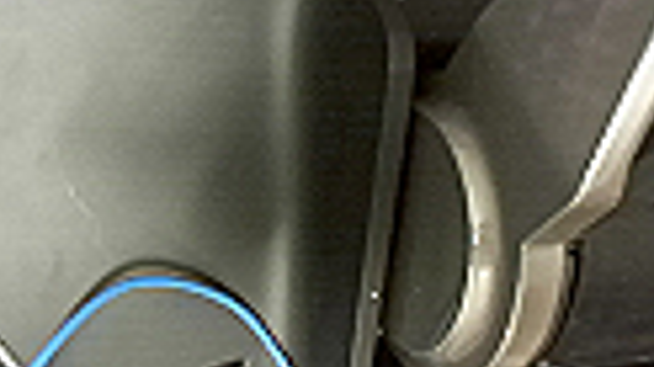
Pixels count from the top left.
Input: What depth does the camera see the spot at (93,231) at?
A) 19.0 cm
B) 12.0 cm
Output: A
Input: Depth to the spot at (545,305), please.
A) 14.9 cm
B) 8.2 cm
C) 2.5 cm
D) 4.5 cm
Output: A
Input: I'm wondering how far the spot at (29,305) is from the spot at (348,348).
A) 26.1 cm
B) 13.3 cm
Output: B
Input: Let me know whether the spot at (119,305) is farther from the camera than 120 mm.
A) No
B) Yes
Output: B
